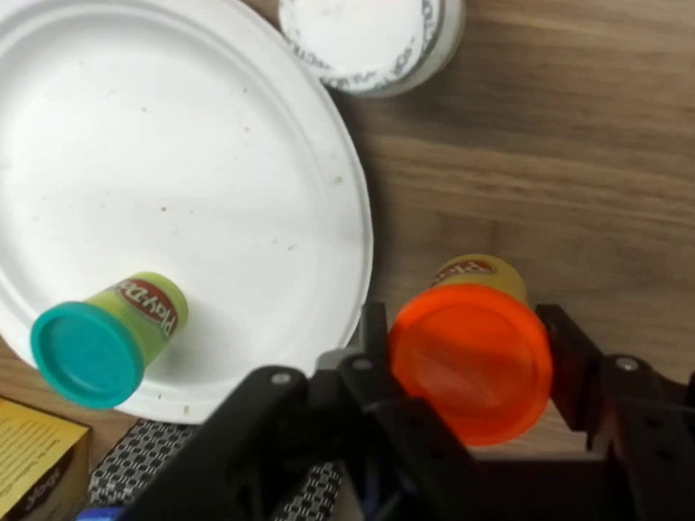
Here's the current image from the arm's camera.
Q: Tell me how far into the scene the surface at column 184, row 294 sits, measured from the camera.
(A) 272 millimetres
(B) 405 millimetres
A: A
Q: How far into the scene is the teal lid at column 109, row 340, counting from the camera?
(A) 224 millimetres
(B) 116 millimetres
A: A
Q: Depth-wise, how much farther is the surface at column 493, row 272 than the surface at column 259, row 483?
(A) 336 millimetres
(B) 167 millimetres
(C) 83 millimetres
A: C
